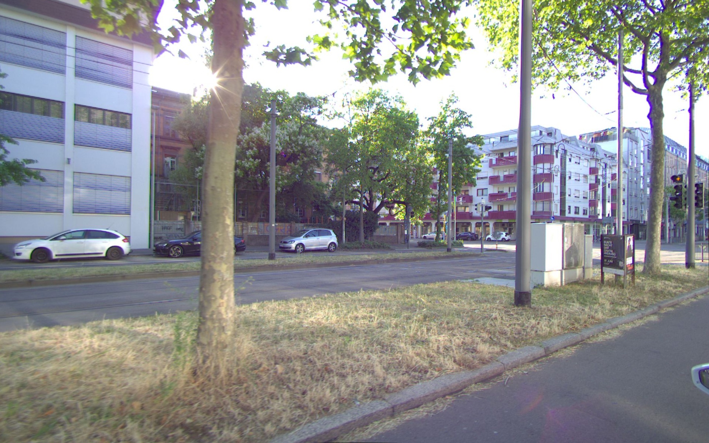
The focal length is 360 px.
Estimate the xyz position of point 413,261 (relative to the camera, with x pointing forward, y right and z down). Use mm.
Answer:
(16121, 2490, 1592)

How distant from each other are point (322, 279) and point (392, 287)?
2703mm

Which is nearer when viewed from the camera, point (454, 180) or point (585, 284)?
point (585, 284)

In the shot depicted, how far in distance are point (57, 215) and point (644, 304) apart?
84.4 feet

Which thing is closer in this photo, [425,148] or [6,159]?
[6,159]

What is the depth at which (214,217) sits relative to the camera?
288cm

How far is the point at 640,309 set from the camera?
6.45 metres

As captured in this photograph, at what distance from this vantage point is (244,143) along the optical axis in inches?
949

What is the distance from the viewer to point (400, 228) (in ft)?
143

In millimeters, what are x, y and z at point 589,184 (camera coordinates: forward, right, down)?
(65380, 41802, -6782)

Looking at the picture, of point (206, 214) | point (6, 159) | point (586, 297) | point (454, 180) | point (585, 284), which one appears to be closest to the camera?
point (206, 214)

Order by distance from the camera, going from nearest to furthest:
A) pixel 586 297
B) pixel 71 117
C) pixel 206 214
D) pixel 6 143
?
pixel 206 214 → pixel 586 297 → pixel 6 143 → pixel 71 117

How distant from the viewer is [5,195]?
18.9m

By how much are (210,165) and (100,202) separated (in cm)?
2324

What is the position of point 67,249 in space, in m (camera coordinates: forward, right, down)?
(16.10, -12.84, 1.09)

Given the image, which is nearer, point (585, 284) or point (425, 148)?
point (585, 284)

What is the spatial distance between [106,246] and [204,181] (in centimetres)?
1782

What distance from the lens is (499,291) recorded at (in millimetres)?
7599

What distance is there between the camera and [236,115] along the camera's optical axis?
9.41ft

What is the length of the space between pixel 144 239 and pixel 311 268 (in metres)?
15.0

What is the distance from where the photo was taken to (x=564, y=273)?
9198mm

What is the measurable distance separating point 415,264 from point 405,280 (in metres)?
4.63

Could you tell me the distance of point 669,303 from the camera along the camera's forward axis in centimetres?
729
